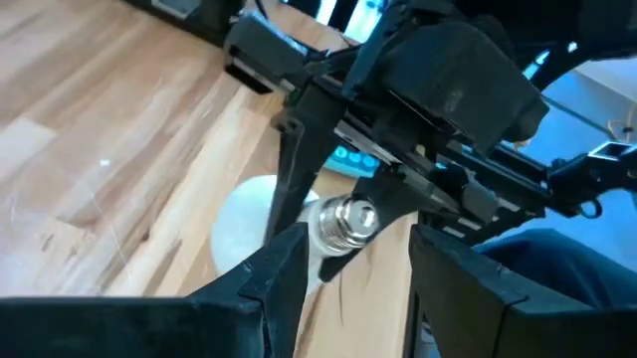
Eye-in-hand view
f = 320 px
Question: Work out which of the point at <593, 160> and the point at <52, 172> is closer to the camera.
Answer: the point at <52, 172>

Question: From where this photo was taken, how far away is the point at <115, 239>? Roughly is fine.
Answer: 30 cm

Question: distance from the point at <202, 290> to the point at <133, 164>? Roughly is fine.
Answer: 33 cm

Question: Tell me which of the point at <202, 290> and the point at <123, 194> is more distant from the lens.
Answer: the point at <123, 194>

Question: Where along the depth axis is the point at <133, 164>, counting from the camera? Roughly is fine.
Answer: 34 cm

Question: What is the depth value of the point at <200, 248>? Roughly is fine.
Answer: 32 cm

